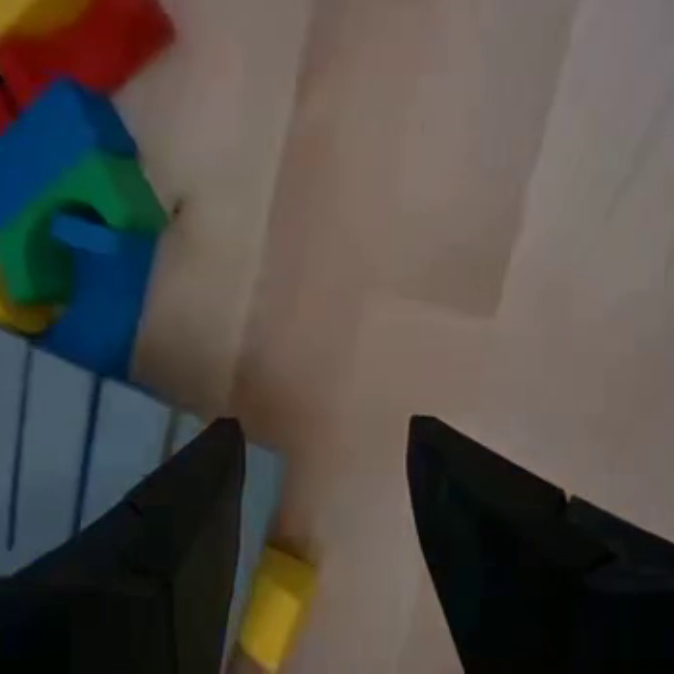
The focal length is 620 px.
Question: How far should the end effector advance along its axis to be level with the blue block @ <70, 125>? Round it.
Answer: Approximately 14 cm

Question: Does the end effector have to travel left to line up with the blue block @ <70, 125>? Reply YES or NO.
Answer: YES

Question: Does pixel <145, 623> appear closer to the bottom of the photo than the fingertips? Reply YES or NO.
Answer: YES

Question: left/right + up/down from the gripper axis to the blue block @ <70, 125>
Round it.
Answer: Left: 8 cm; up: 5 cm

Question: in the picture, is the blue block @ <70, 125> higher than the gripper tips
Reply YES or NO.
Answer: YES

